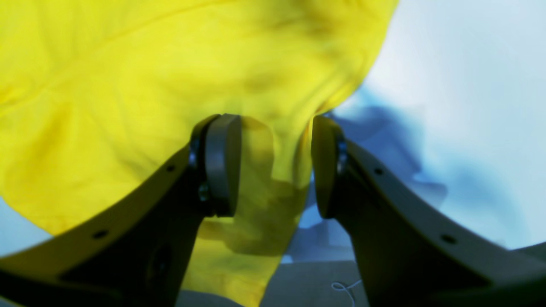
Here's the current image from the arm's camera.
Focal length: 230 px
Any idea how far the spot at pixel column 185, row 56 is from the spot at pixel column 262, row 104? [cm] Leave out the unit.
5.3

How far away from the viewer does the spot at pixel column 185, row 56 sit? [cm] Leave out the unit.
13.6

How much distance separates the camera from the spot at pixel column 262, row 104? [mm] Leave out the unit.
136

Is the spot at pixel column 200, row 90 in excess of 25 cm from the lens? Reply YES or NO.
NO

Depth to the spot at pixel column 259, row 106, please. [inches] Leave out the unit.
5.4

